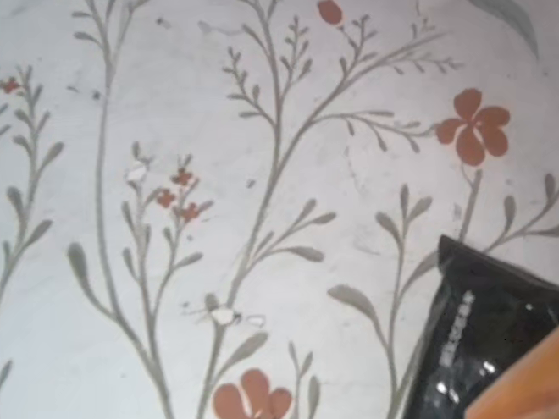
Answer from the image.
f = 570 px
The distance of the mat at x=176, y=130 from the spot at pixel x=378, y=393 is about 0.077 meters.
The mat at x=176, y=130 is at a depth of 0.150 meters.
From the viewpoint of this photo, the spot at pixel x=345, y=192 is 0.133 meters away.
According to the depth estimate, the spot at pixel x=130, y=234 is 0.140 meters from the camera.
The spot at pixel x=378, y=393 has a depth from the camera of 0.111 meters.
